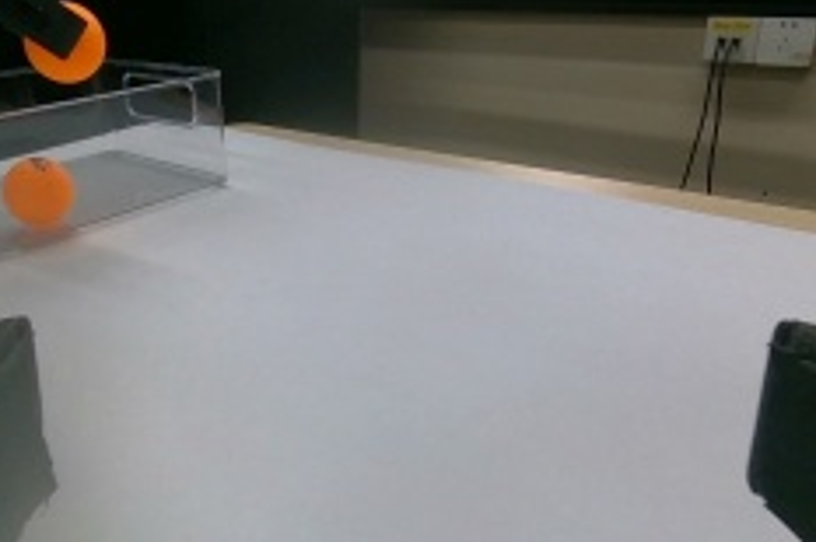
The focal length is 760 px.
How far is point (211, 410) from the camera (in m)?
0.273
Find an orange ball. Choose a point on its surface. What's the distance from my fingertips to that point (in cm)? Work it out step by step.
Where the fingertips would meet: at (384, 340), depth ~ 11.2 cm
Orange ball: at (40, 187), depth ~ 42.1 cm
Ahead = object depth - fingertip depth = 42.1 - 11.2 = 30.9 cm
Right of the fingertips ~ -16.6 cm
Down from the fingertips ~ -6.7 cm
Straight-line distance = sqrt(ahead**2 + right**2 + down**2) = sqrt(30.9**2 + (-16.6)**2 + (-6.7)**2) = 35.7 cm
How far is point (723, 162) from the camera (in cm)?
146.6
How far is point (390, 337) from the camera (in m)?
0.317
